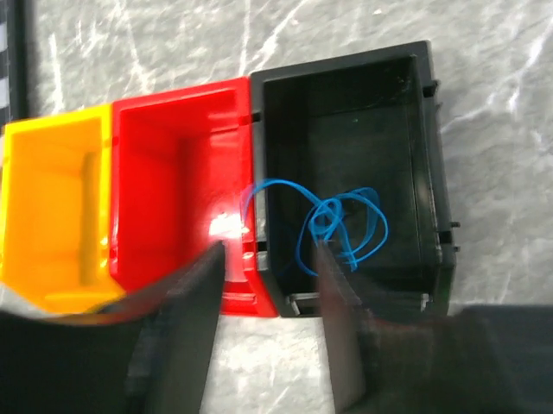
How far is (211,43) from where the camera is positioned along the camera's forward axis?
13.70 inches

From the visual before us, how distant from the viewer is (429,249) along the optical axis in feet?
0.72

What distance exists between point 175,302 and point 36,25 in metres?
0.51

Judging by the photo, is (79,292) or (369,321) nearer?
(369,321)

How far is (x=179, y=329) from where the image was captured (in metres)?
0.09

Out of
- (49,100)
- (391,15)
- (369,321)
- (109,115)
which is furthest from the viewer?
(49,100)

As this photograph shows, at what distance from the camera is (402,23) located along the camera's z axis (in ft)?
0.97

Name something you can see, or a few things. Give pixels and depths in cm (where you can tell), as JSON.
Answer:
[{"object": "red bin", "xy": [173, 147], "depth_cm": 32.6}, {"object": "black bin", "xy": [415, 155]}, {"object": "separate blue cable", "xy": [339, 226]}]

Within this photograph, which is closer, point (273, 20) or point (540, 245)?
point (540, 245)

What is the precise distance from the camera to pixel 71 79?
39.8 cm

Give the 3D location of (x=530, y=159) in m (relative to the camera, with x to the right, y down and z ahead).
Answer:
(0.189, -0.035, 0.255)

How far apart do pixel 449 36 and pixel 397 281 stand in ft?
0.69

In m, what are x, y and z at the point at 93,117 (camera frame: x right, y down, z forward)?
(-0.157, -0.073, 0.280)

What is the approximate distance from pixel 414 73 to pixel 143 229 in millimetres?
238

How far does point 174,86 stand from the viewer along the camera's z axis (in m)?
0.35

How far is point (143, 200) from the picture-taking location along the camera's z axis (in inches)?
11.34

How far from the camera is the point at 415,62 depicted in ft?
0.69

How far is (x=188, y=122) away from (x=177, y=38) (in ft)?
0.42
